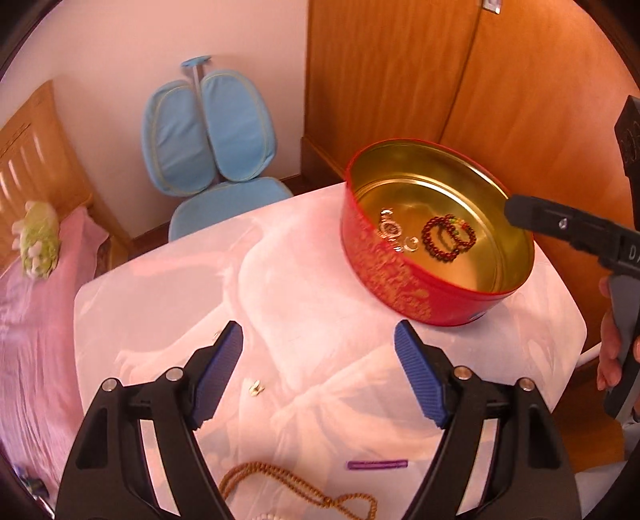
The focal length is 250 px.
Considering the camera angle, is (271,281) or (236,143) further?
(236,143)

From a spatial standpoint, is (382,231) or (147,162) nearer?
(382,231)

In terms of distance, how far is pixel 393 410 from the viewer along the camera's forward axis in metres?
0.205

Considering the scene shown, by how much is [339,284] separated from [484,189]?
11.43 inches

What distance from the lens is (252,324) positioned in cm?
24.9

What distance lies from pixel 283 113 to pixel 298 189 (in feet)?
1.552

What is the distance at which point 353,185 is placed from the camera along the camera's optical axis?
31.9cm

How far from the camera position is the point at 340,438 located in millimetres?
189

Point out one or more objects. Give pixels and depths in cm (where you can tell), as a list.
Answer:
- purple bar [377, 464]: 16.9 cm
- table [160, 303]: 25.1 cm
- round red tin [384, 276]: 23.8 cm
- pink cover [31, 319]
- small earring [256, 387]: 21.3 cm
- blue chair [216, 160]: 72.6 cm

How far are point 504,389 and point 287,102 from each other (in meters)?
1.233

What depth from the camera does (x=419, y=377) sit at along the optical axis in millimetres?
83

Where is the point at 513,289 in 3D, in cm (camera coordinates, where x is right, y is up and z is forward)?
(19.7, -2.8, 18.7)

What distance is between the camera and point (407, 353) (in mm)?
99

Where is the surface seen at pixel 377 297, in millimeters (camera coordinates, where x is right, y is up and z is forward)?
(67, -40, 271)

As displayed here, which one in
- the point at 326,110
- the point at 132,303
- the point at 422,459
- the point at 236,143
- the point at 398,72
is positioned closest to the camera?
the point at 422,459

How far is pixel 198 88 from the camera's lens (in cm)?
54.9

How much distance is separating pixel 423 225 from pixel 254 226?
0.783 feet

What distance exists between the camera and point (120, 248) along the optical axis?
905 millimetres
